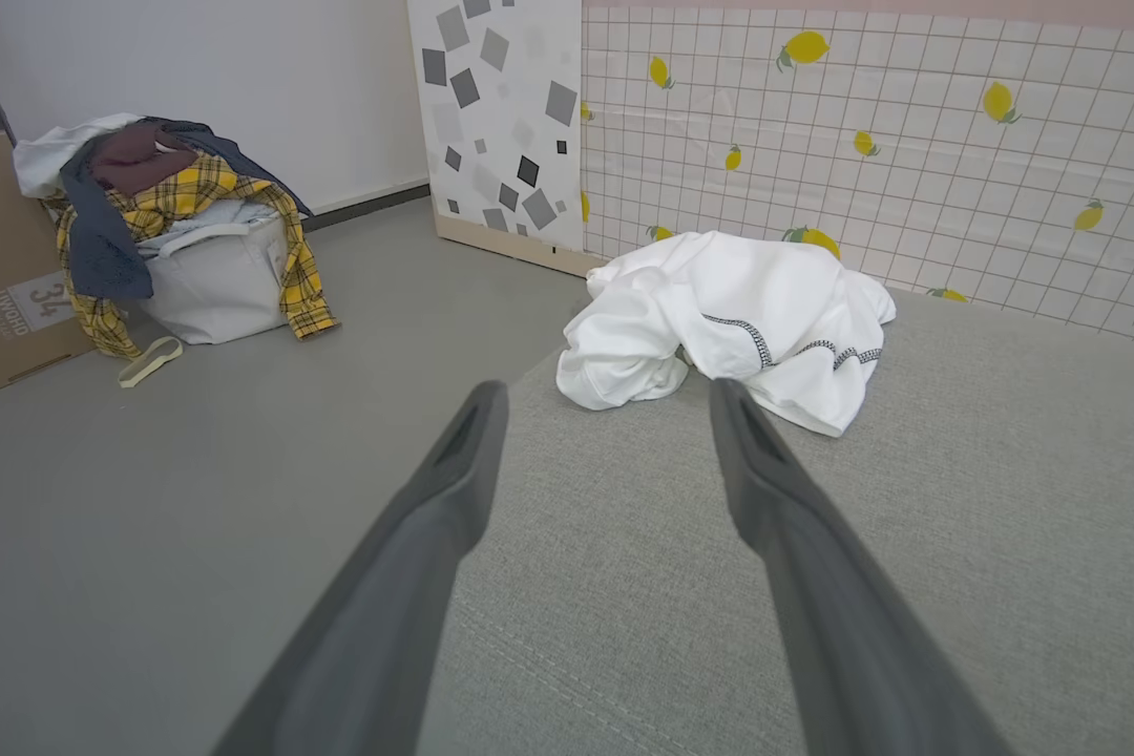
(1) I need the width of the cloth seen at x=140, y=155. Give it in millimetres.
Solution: ~153 mm
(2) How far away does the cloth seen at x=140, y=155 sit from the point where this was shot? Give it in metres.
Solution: ~0.912 m
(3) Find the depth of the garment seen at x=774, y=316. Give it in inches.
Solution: ~14.1 in
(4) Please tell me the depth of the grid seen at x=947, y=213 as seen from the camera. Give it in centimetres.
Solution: ~88.2 cm
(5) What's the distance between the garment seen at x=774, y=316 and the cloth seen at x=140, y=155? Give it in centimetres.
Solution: ~116.2 cm
